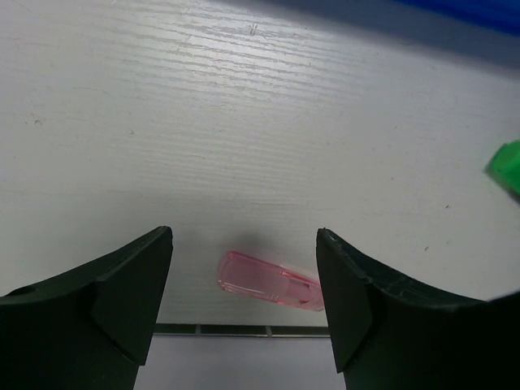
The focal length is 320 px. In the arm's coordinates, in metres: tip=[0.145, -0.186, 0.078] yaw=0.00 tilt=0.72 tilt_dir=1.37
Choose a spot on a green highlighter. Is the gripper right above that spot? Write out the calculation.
Green highlighter: at (506, 160)
Spot straight below the gripper: (229, 204)
Offset right in the picture: about 0.194 m
Offset up in the picture: about 0.029 m
Picture right, in the arm's axes = (cos(yaw), sin(yaw)) = (cos(0.00), sin(0.00)) = (1.000, 0.000)
Picture up, in the arm's axes = (-sin(yaw), cos(yaw)) = (0.000, 1.000)
Move = offset right * picture right + offset up * picture up = 0.194 * (1.000, 0.000) + 0.029 * (0.000, 1.000) = (0.194, 0.029) m
Target = tip + move = (0.145, -0.186) + (0.194, 0.029) = (0.339, -0.157) m
Length of the move = sqrt(0.194^2 + 0.029^2) = 0.196 m
Lined up (within 0.02 m)? 0.196 >= 0.02, so no
